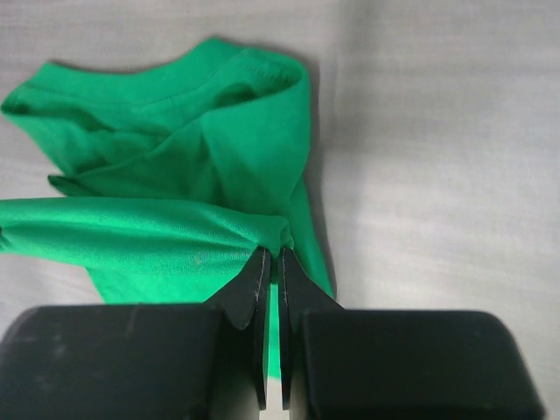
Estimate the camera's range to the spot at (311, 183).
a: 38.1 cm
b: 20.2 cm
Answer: b
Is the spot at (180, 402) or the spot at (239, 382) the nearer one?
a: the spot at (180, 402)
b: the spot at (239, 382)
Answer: a
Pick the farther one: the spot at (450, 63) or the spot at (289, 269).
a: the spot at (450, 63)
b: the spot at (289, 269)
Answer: a
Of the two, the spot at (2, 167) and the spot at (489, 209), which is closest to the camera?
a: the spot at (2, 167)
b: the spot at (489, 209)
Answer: b
